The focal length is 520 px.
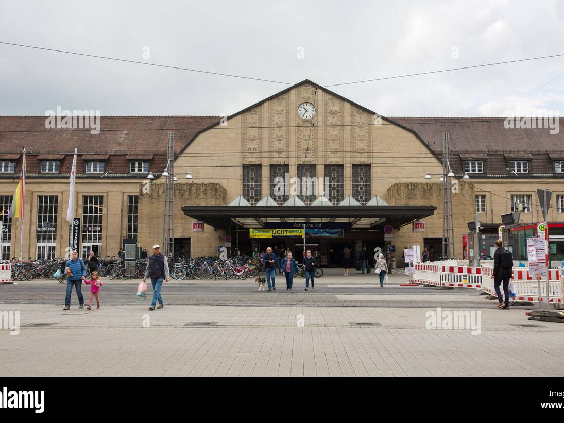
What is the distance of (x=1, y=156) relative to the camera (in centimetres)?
4794

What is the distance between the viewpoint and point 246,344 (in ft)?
27.2

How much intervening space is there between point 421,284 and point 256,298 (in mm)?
10587

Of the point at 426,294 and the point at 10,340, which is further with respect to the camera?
the point at 426,294

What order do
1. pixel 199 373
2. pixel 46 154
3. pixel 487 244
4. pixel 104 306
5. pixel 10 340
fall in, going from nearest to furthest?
pixel 199 373, pixel 10 340, pixel 104 306, pixel 487 244, pixel 46 154

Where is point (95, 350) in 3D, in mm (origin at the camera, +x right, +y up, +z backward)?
(-2763, -2050, -7827)

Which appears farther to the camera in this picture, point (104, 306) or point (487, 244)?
point (487, 244)

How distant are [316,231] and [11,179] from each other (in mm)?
28418

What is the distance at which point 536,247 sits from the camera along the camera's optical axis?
1237 centimetres

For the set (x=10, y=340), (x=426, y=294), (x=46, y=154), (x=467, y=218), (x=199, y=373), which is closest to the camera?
(x=199, y=373)

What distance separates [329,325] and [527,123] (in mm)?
47865

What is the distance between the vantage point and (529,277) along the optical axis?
15.3 meters

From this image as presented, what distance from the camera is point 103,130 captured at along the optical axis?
170ft

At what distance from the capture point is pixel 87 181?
46.7 meters

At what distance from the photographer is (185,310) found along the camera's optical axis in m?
13.5

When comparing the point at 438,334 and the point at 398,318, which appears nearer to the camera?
the point at 438,334

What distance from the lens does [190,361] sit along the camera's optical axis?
696 cm

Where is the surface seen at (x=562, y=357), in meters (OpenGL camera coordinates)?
(3.94, -2.04, -7.17)

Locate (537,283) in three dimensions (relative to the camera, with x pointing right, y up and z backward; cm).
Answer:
(739, -209, -1482)

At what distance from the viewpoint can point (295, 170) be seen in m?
42.8

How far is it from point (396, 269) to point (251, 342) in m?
33.8

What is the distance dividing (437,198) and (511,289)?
87.2 feet

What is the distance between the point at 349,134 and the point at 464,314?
104ft
